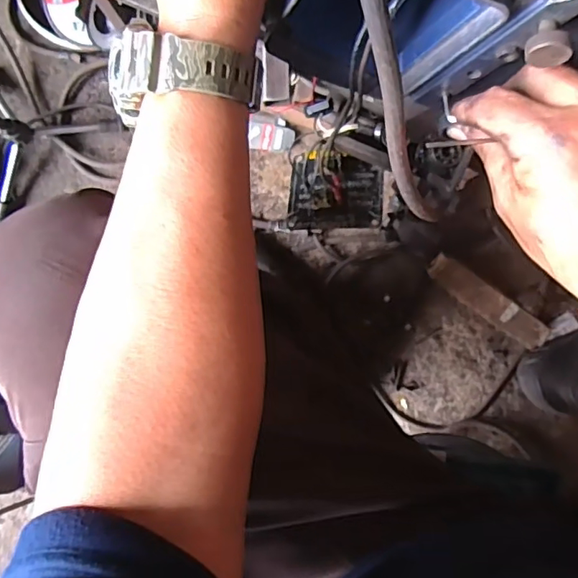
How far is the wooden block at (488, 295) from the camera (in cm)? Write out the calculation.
Edge pixels: (432, 262), (543, 342)
Actual size: about 17.5 cm
Apparent size = sqrt((543 - 432)^2 + (342 - 262)^2) = 137 px
Focal length: about 530 px
Depth = focal length * actual size / apparent size = 530 * 17.5 / 137 = 67.7 cm
